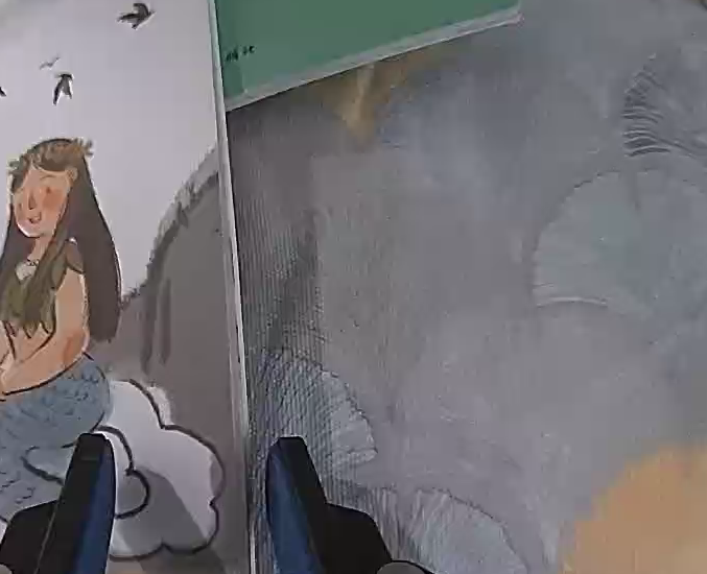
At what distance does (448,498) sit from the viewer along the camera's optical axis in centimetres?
12.7

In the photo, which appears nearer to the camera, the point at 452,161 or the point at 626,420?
the point at 626,420

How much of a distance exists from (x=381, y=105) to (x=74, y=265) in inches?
3.34

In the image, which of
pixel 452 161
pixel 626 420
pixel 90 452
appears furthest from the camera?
pixel 452 161

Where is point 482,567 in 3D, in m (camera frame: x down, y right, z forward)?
(0.055, 0.029, 0.121)

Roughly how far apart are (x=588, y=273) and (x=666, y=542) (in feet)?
0.201

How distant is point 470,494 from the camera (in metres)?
0.126

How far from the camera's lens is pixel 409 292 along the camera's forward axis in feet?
0.467

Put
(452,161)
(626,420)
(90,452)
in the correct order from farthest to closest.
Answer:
1. (452,161)
2. (626,420)
3. (90,452)

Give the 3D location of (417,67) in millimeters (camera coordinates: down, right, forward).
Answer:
(-57, 19, 163)

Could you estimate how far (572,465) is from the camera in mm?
127

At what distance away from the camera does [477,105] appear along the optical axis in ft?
0.516

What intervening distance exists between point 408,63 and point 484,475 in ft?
0.337

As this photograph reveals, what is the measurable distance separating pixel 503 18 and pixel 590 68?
42mm

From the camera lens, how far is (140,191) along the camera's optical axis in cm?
13.7

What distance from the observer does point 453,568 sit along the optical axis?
122 millimetres

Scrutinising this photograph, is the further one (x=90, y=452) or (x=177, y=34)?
(x=177, y=34)

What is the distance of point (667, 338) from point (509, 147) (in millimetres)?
58

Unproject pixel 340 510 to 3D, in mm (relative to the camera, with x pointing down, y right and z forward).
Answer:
(34, -1, 94)

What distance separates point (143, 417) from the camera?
0.123 metres

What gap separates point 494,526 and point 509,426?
21 millimetres

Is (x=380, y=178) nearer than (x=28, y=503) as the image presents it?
No

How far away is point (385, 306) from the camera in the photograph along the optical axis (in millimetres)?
142
